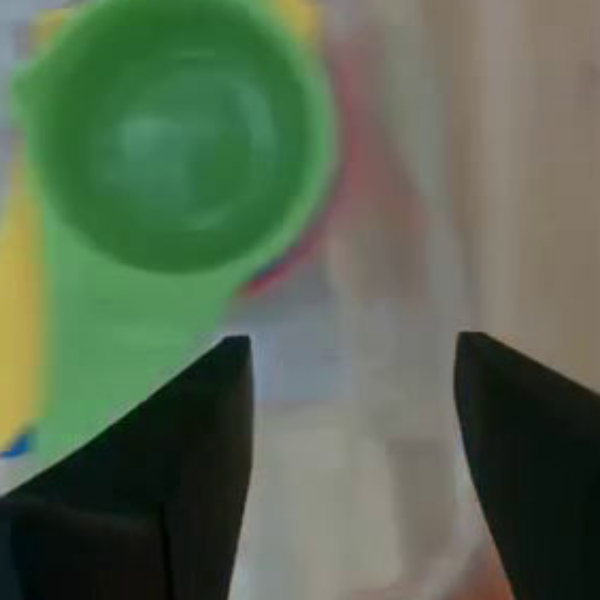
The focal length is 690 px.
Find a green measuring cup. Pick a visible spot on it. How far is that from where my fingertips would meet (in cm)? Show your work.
Where the fingertips would meet: at (353, 366), depth ≈ 11.0 cm
Green measuring cup: at (171, 98), depth ≈ 17.2 cm
Ahead = object depth − fingertip depth = 17.2 − 11.0 = 6.2 cm
Right of the fingertips ≈ -3.9 cm
Down from the fingertips ≈ -5.6 cm
Total distance = √(ahead² + right² + down²) = √(6.2² + (-3.9)² + (-5.6)²) = 9.2 cm
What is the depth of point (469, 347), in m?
0.100
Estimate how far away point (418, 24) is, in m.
0.235
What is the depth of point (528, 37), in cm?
23.6
